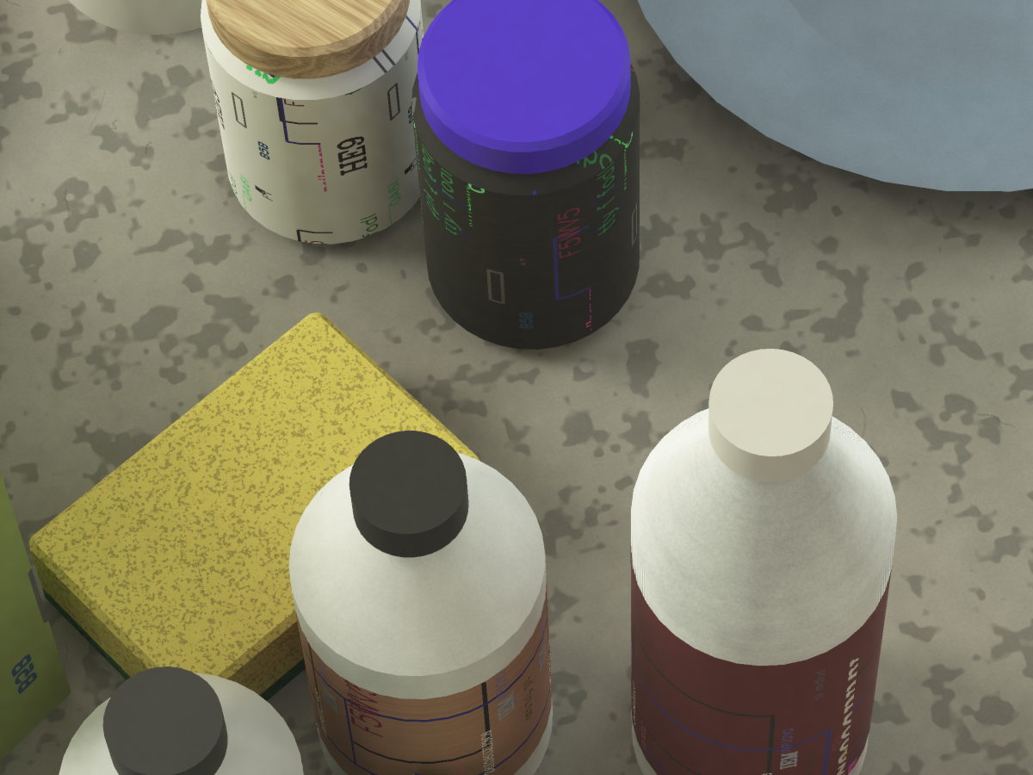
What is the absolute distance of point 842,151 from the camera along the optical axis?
1.113 m

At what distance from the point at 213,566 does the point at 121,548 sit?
27 mm

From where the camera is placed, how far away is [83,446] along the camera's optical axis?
3.569 feet

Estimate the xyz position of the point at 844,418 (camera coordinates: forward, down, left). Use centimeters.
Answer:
(108.5, 0.9, -9.9)

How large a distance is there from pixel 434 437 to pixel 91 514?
0.155 m

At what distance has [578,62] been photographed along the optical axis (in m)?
1.016

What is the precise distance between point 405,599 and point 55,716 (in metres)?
0.161

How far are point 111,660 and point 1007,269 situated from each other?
0.300 m

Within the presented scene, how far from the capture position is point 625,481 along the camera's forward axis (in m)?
1.076

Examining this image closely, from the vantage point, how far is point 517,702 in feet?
3.208

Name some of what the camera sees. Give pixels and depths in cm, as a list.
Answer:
- jar (528, 167): 101.1 cm

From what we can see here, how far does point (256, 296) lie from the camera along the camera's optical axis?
1112 mm

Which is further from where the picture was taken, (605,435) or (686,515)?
(605,435)

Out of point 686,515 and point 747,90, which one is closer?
point 686,515

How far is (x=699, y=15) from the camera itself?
114.3 centimetres

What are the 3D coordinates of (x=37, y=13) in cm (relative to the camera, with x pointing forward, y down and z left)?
(116.9, -12.1, 15.6)

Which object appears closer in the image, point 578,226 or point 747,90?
point 578,226

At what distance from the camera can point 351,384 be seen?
105.6cm
